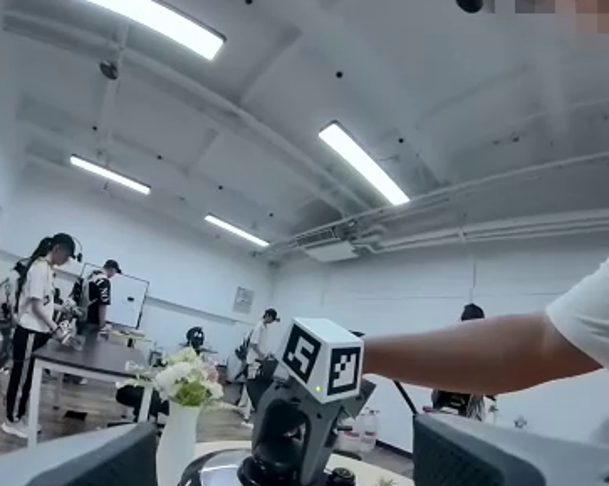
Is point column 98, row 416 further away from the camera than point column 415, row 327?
nope
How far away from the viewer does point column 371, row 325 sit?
12.5 feet
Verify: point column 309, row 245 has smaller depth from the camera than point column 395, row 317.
nope
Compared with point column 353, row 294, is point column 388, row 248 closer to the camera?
yep
